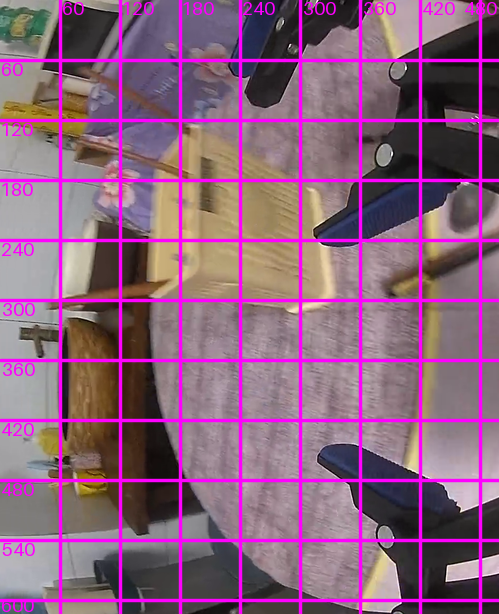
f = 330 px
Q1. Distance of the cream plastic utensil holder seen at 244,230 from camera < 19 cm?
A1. No.

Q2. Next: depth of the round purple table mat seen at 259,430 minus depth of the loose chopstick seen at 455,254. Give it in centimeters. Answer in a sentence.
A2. The distance from the camera to the round purple table mat seen at 259,430 exceeds that to the loose chopstick seen at 455,254 by 14.8 cm.

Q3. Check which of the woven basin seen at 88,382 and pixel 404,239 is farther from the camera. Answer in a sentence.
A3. Of the woven basin seen at 88,382 and pixel 404,239, the one with the larger depth is the woven basin seen at 88,382.

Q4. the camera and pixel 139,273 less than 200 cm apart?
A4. Yes.

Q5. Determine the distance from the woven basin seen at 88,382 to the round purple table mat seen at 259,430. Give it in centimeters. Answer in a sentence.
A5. Measured in 3D, the distance from the woven basin seen at 88,382 to the round purple table mat seen at 259,430 is 52.6 cm.

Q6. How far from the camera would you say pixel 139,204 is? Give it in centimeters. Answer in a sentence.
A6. Relative to the camera, pixel 139,204 sits at a depth of 80.0 cm.

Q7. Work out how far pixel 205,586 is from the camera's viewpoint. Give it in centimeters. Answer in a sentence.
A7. The z-distance from the camera to pixel 205,586 is 65.0 cm.

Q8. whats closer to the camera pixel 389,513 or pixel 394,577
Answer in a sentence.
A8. Between pixel 394,577 and pixel 389,513, the nearer to the camera turns out to be pixel 389,513.

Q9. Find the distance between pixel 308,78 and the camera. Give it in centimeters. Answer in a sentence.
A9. In this image, the depth of pixel 308,78 is roughly 36.4 cm.

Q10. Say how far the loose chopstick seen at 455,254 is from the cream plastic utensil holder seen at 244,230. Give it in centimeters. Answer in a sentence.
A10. Measured point to point, the loose chopstick seen at 455,254 and the cream plastic utensil holder seen at 244,230 are 16.7 cm apart.

